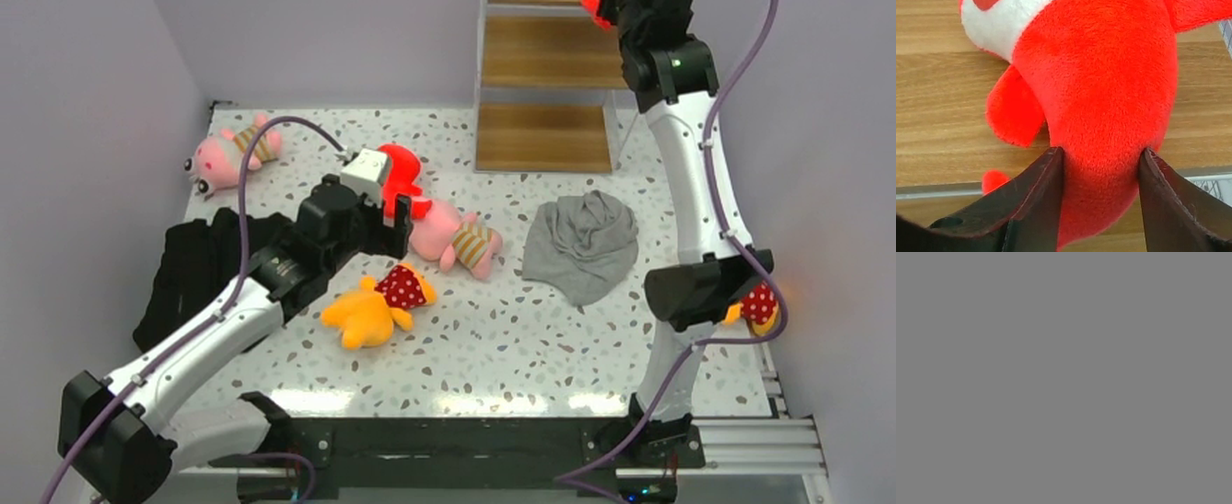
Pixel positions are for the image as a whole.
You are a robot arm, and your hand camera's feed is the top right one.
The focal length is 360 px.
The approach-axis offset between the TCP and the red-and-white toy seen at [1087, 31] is 1.0 in.
